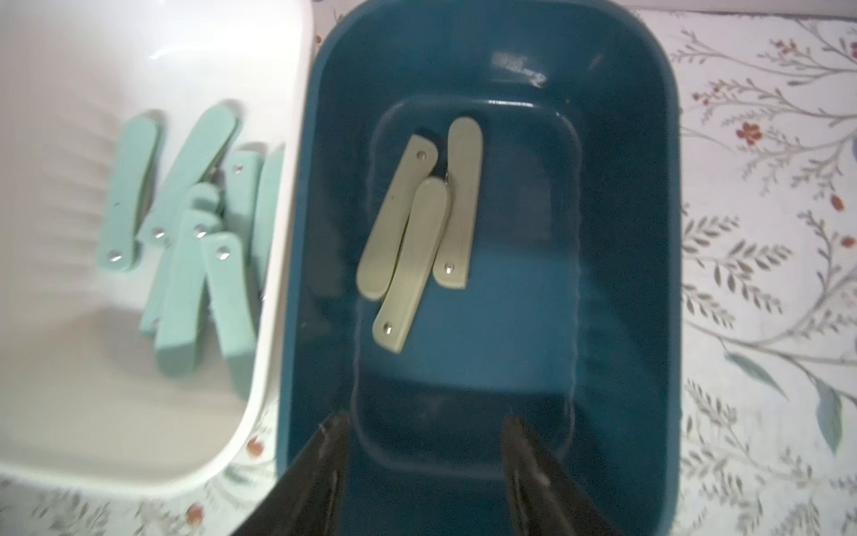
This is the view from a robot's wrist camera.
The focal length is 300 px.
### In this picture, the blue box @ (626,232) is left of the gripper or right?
Right

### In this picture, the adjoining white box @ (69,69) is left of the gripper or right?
Left

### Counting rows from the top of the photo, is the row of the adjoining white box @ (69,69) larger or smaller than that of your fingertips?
Smaller

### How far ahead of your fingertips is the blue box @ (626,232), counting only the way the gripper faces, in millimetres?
81 mm

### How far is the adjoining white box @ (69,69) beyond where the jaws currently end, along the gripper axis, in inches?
5.5 in

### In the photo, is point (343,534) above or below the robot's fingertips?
Below

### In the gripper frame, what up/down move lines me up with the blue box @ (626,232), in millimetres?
32 mm up

